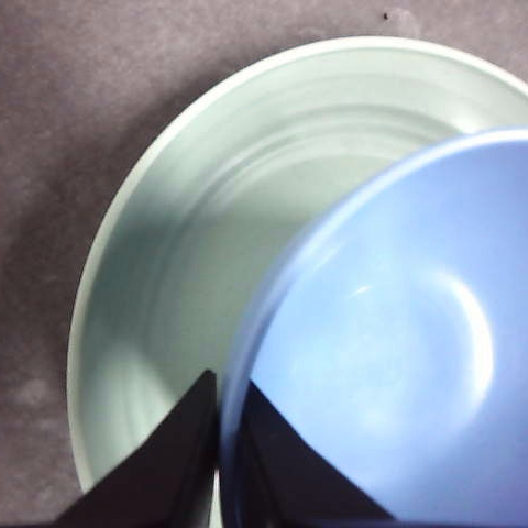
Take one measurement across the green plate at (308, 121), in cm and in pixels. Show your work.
Physical span ≈ 15.5 cm
Opposite edges: (69, 349), (460, 52)
Span in pixels = sqrt((460 - 69)^2 + (349 - 52)^2) = 491 px
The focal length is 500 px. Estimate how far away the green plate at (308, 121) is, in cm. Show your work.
Distance from the camera = focal length * physical span / span in pixels = 500 * 15.5 / 491 = 15.8 cm
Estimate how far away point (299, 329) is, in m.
0.143
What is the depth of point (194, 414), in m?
0.097
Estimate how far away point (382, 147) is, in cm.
17.4
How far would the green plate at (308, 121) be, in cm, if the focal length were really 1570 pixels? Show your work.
Distance from the camera = focal length * physical span / span in pixels = 1570 * 15.5 / 491 = 49.6 cm
